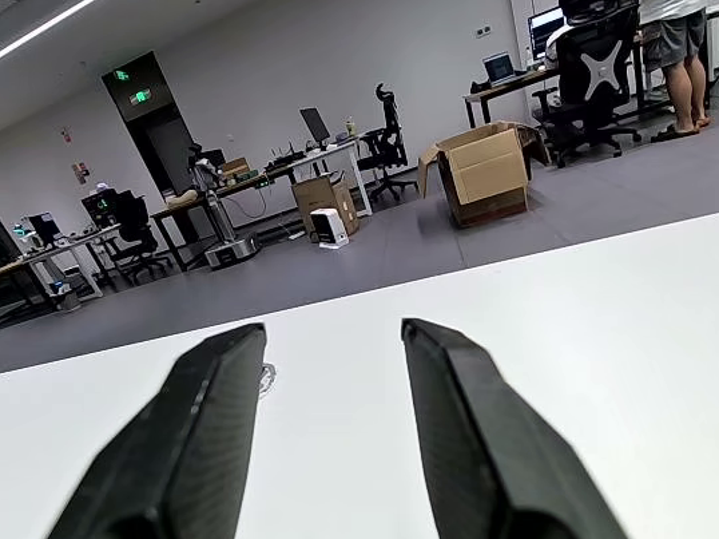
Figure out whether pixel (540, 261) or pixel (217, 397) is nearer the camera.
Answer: Pixel (217, 397)
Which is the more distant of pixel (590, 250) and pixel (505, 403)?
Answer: Pixel (590, 250)
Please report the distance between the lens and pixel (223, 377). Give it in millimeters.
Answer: 72 mm
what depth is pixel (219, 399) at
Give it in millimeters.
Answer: 68 mm
